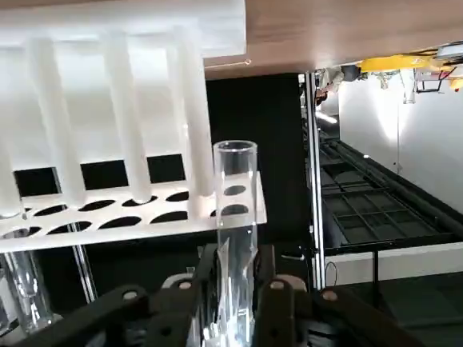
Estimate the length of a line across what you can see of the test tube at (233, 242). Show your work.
Real span ≈ 1.6 cm
Endpoints: (218, 243), (256, 242)
Span in the image = √((256 − 218)² + (243 − 242)²) = 38 px
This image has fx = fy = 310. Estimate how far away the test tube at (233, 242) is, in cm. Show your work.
Depth = focal length × real span ÷ span in the image = 310 × 1.6 ÷ 38 = 13.1 cm
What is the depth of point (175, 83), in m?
0.123
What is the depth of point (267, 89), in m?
1.371
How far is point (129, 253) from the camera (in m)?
1.515
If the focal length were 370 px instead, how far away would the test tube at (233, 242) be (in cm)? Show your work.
Depth = focal length × real span ÷ span in the image = 370 × 1.6 ÷ 38 = 15.6 cm
